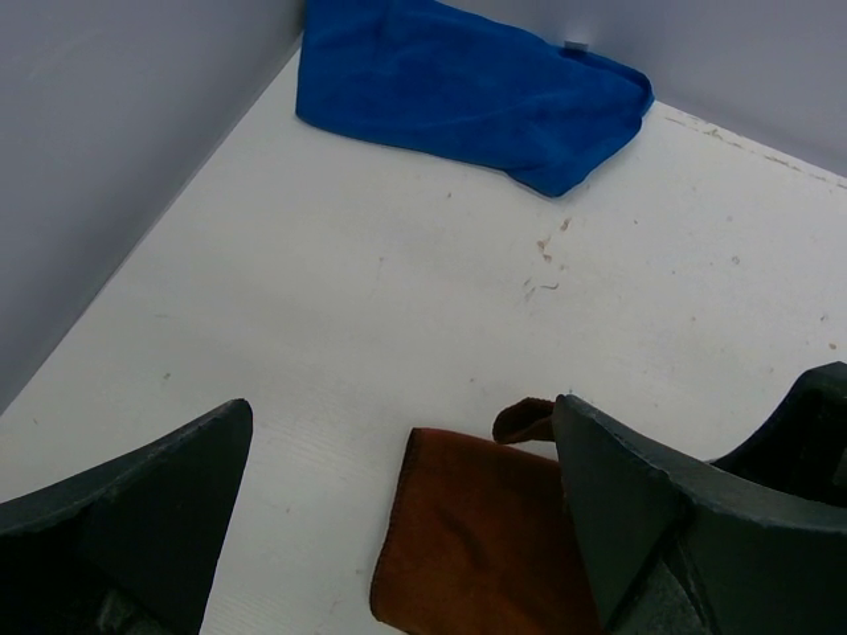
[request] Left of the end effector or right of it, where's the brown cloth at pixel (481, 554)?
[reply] Right, I think.
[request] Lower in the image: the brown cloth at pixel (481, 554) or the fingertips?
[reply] The brown cloth at pixel (481, 554) is lower in the image.
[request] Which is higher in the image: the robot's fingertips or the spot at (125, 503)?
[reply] The robot's fingertips are higher in the image.
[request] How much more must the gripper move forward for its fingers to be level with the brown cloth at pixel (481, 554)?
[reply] I'd say 30 mm.
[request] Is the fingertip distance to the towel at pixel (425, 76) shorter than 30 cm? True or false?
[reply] False.
